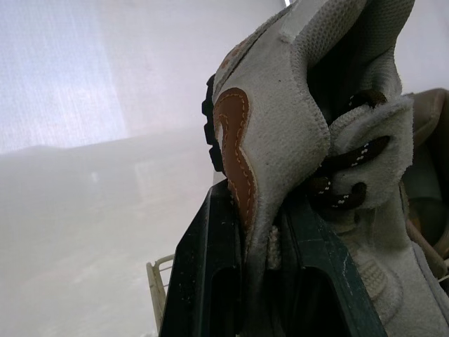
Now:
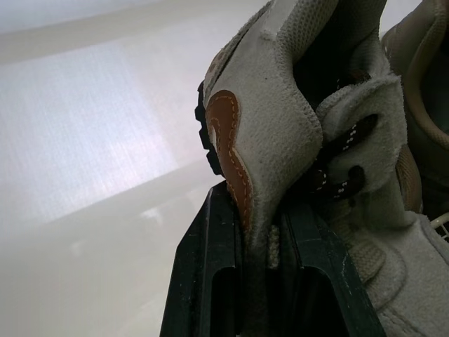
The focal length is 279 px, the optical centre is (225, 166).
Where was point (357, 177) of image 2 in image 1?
on the gripper
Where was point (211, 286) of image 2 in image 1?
on the gripper
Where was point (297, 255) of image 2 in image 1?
on the gripper
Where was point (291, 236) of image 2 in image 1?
on the gripper
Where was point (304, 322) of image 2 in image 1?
on the gripper
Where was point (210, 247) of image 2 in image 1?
on the gripper
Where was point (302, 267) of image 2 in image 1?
on the gripper
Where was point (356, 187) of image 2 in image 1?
on the gripper
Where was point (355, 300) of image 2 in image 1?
on the gripper
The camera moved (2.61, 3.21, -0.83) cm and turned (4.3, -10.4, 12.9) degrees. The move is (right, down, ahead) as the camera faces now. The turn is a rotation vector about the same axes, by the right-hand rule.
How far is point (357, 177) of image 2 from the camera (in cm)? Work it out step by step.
Same point in image 1: it moves with the camera, so can't triangulate
Depth by eye ≈ 7.3 cm
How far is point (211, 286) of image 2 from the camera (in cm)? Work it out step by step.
Same point in image 1: it moves with the camera, so can't triangulate
Depth by eye ≈ 5.8 cm
